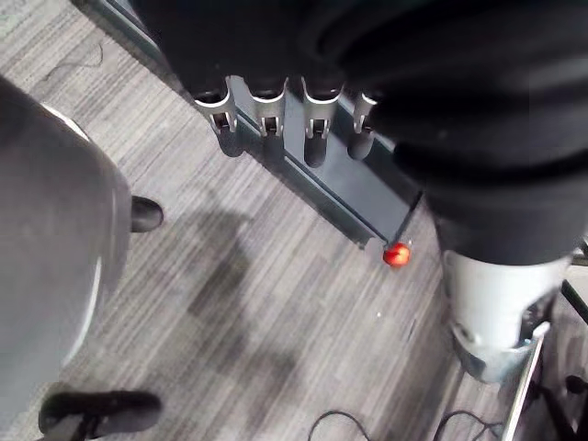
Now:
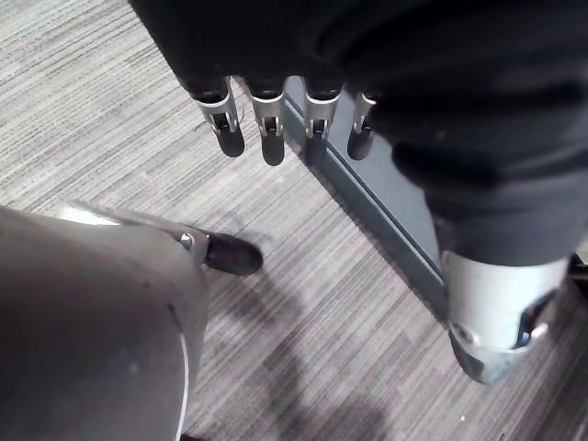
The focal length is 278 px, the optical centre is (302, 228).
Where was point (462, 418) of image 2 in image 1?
[378, 314]
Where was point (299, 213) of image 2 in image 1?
[194, 159]
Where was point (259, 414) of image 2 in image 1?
[193, 355]
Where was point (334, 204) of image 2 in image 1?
hidden
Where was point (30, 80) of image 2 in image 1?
out of view
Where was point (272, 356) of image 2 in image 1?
[196, 301]
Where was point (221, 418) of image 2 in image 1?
[156, 367]
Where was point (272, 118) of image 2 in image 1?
on the gripper
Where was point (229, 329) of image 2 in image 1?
[144, 286]
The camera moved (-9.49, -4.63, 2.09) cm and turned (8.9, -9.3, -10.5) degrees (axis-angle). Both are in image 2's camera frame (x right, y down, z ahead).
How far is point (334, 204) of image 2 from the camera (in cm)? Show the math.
Match in image 1: hidden, so can't triangulate
Depth ≈ 61.4 cm
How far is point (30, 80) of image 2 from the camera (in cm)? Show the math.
Match in image 1: out of view, so can't triangulate
Depth ≈ 51.1 cm
